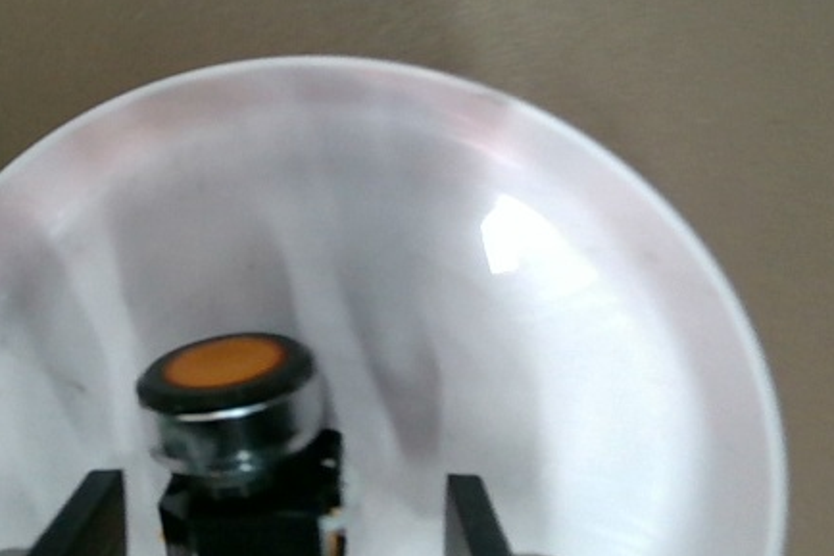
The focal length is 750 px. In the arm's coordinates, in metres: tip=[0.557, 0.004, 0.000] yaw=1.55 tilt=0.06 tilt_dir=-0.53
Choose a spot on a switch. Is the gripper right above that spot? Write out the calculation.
Switch: pixel (237, 410)
Spot straight below the gripper: (290, 508)
Offset right in the picture ≈ -0.006 m
Offset up in the picture ≈ 0.034 m
Picture right, in the arm's axes = (cos(yaw), sin(yaw)) = (cos(1.55), sin(1.55)) = (0.021, 1.000)
Picture up, in the arm's axes = (-sin(yaw), cos(yaw)) = (-1.000, 0.021)
Move = offset right × picture right + offset up × picture up = -0.006 × (0.021, 1.000) + 0.034 × (-1.000, 0.021) = (-0.034, -0.005) m
Goal = tip + move = (0.557, 0.004) + (-0.034, -0.005) = (0.523, -0.001) m
Length of the move = √((-0.034)² + (-0.005)²) = 0.034 m
Lined up (within 0.02 m)? 0.034 ≥ 0.02, so no
